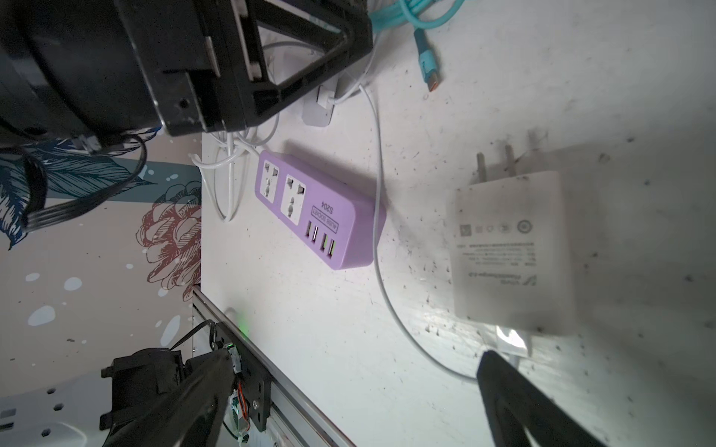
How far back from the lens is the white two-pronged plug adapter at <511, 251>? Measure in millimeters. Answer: In this image, the depth of the white two-pronged plug adapter at <511, 251> is roughly 103mm.
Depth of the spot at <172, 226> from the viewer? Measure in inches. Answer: The z-distance from the camera to the spot at <172, 226> is 22.7in.
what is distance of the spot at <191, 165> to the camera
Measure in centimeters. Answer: The spot at <191, 165> has a depth from the camera of 59.8cm.
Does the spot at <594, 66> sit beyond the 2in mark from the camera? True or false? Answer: True.
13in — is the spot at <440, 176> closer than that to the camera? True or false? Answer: True.
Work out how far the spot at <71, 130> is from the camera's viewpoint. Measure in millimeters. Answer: The spot at <71, 130> is at a depth of 102mm.
